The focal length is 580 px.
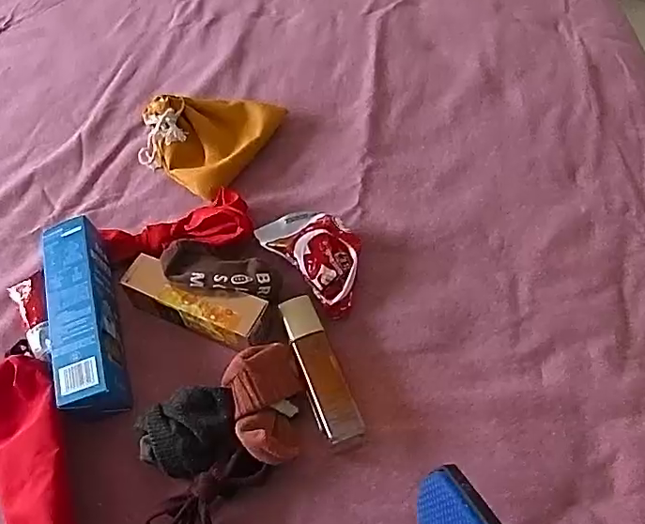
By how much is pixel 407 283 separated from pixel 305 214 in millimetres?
116

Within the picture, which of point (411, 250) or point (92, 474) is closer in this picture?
point (92, 474)

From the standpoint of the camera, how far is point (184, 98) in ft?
1.973

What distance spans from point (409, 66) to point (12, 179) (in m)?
0.501

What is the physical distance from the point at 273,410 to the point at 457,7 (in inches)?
26.45

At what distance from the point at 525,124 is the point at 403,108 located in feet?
0.497

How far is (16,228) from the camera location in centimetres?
54.2

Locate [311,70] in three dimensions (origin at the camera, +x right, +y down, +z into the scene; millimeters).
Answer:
(-6, -236, 690)

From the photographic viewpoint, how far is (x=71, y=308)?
0.434 metres

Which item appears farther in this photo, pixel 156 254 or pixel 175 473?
pixel 156 254

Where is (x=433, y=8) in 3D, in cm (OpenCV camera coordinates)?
(18.0, -37.4, 79.7)

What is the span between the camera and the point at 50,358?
0.431m

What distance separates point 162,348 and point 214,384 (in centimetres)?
5.7

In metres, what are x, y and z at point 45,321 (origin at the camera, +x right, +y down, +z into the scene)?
(-0.239, 0.050, 0.458)

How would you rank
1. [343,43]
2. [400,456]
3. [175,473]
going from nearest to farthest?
[175,473]
[400,456]
[343,43]

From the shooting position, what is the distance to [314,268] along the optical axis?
496 millimetres

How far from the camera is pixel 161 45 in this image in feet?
2.376

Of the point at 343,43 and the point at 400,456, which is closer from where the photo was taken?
the point at 400,456

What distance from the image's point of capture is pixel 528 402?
46.2 cm

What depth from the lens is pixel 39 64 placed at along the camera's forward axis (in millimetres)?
710

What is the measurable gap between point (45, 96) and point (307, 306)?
1.530 feet

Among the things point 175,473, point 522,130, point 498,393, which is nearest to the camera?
point 175,473

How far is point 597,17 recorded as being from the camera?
83.2 centimetres
